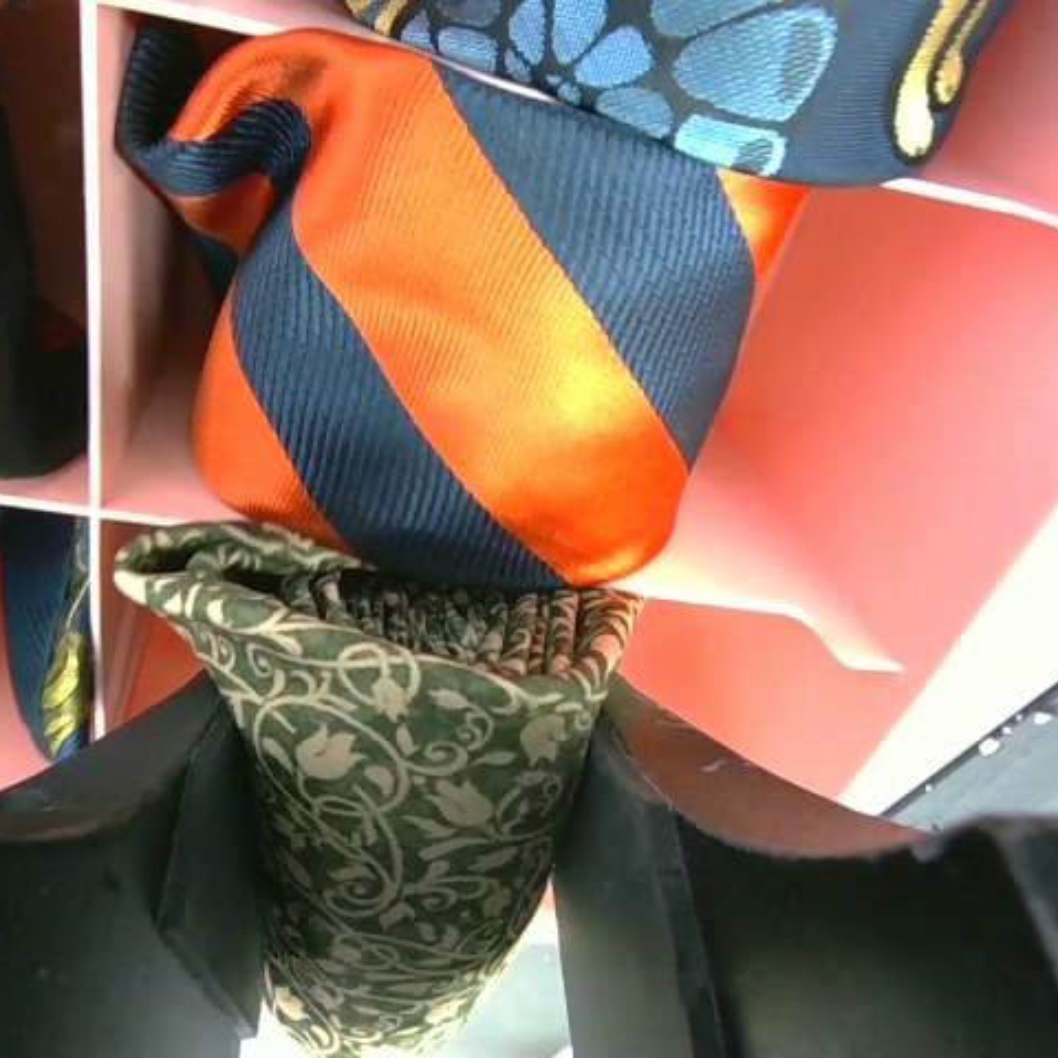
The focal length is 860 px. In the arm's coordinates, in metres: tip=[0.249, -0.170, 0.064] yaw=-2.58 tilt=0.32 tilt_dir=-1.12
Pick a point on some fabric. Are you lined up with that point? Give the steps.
Fabric: pixel (413, 717)
Where the gripper would land: (413, 641)
Error right in the image ~ -0.001 m
Error up in the image ~ 0.034 m (measured parallel to the ground, though from here the point appears below the landing spot)
Image right, in the arm's axes = (cos(yaw), sin(yaw)) = (cos(-2.58), sin(-2.58)) = (-0.846, -0.533)
Image up, in the arm's axes = (-sin(yaw), cos(yaw)) = (0.533, -0.846)
Move = error right * image right + error up * image up = -0.001 * (-0.846, -0.533) + 0.034 * (0.533, -0.846) = (0.019, -0.028) m
Target = tip + move = (0.249, -0.170) + (0.019, -0.028) = (0.268, -0.198) m
Length of the move = sqrt(0.019**2 + (-0.028)**2) = 0.034 m
Lined up (within 0.02 m)? 0.034 >= 0.02, so no
